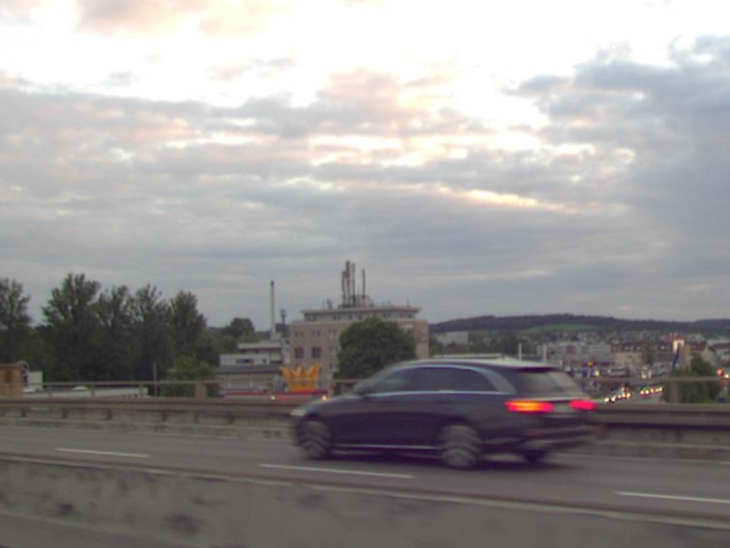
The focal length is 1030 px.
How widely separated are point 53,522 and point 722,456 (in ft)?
30.2

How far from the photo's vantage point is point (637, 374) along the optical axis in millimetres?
12943

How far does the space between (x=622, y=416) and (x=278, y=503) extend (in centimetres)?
589

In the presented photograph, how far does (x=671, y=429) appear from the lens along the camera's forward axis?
1285cm

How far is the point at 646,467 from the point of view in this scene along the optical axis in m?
13.6

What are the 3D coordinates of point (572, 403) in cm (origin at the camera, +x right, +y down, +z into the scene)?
(255, 153, 1239)

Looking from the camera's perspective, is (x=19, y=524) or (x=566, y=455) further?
(x=566, y=455)

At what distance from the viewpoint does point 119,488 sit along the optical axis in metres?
9.19

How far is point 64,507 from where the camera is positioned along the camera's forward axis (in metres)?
9.73

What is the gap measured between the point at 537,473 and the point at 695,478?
1.89 meters

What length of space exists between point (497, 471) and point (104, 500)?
5870 millimetres

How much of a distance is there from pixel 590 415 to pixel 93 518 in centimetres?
595

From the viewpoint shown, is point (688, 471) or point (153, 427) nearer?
point (688, 471)

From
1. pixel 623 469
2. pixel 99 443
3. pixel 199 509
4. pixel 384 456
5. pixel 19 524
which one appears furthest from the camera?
pixel 99 443

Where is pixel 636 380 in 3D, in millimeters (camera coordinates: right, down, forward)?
(3443, 1306, 12813)

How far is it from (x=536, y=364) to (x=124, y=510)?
6052mm

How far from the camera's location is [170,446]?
1969cm

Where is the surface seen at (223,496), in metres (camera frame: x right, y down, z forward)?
(-1.10, 1.70, 8.08)

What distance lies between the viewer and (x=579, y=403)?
12328 mm

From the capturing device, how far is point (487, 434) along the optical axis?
43.6 feet

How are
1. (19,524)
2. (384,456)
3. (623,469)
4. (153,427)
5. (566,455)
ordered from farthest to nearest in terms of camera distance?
(153,427) > (384,456) > (623,469) > (566,455) > (19,524)

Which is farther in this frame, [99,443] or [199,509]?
[99,443]

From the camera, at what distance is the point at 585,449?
12.3 metres
